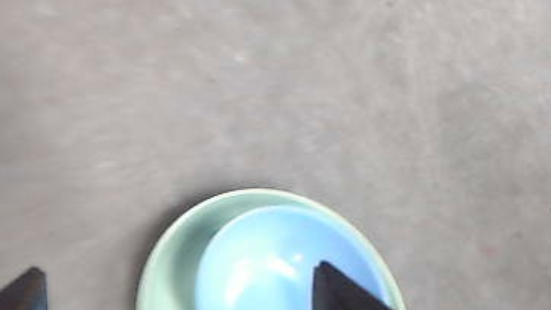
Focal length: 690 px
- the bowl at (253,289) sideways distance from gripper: 5.2 cm to the right
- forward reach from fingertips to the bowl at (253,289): 33.5 cm
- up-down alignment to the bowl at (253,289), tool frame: 23.0 cm down
